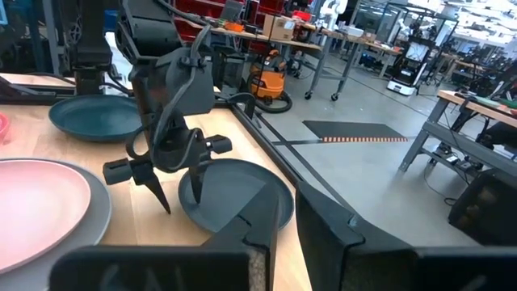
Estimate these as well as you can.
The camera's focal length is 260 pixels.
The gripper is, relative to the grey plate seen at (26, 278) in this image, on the right.
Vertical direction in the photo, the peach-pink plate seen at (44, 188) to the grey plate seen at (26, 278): down.
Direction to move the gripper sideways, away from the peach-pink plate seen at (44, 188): right.
